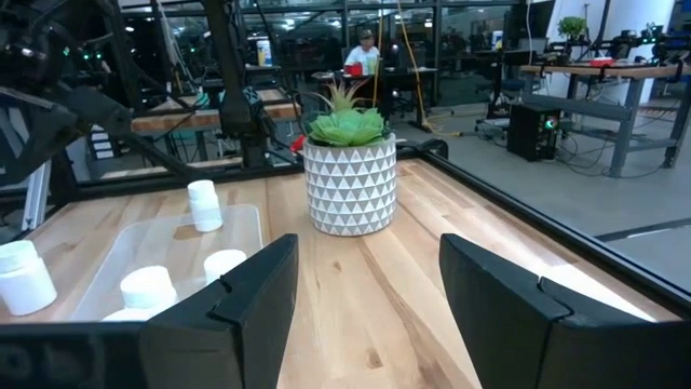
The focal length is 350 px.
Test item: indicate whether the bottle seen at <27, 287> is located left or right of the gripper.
Left, judging by the image.
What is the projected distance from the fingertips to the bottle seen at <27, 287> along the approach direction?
The bottle seen at <27, 287> is 0.207 metres ahead.
